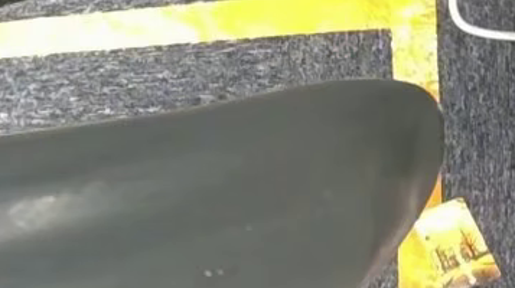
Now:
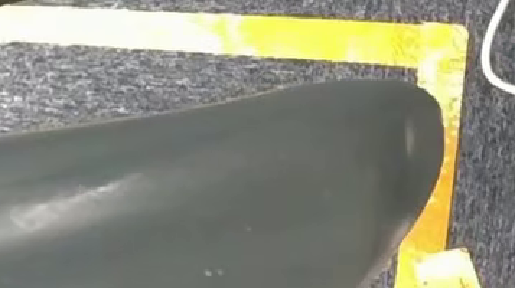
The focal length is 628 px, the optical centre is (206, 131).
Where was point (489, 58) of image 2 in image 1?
[458, 8]
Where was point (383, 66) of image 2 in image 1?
[356, 32]
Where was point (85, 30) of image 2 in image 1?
[62, 39]
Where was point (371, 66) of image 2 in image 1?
[345, 33]
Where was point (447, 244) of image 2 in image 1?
[443, 196]
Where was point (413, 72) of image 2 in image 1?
[386, 33]
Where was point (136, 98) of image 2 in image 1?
[120, 98]
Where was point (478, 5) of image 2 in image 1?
out of view
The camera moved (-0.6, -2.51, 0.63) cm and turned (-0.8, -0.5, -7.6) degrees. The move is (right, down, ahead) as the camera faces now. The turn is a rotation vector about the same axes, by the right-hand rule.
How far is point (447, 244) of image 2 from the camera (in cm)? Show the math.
Same point in image 1: (443, 196)
Lens distortion: small
Corrected for the turn = (443, 196) rotated by (0.8, 0.5, 7.6) degrees = (439, 219)
Disparity in y = 219 − 244 = -25 px
Pixels from centre = 219 − 131 = 88 px
Depth = (focal length × move down − pixels from centre × move ahead) ÷ disparity = (628 × (-2.51) − 88 × 0.63) ÷ (-25) = (-1576.28 − 55.44) ÷ (-25) = -1631.72 ÷ (-25) = 65.3 cm
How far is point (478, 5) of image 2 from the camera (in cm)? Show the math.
Same point in image 1: out of view, so can't triangulate
Depth by eye ≈ 62.8 cm
